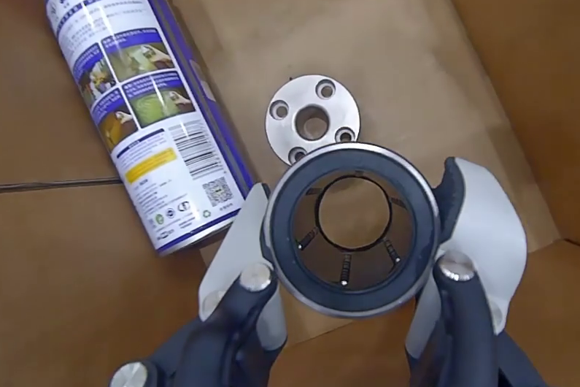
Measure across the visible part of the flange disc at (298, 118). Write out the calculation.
Real span ≈ 5.4 cm
Opposite edges: (265, 132), (353, 98)
Span in the image = √((353 - 265)² + (132 - 98)²) = 94 px
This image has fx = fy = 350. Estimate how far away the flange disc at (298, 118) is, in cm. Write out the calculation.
Depth = focal length × real span / span in the image = 350 × 5.4 / 94 = 20.1 cm
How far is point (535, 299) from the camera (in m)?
0.174
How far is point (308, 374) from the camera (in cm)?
19.6
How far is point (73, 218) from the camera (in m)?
0.155
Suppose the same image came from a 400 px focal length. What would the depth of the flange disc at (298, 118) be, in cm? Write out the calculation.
Depth = focal length × real span / span in the image = 400 × 5.4 / 94 = 23.0 cm
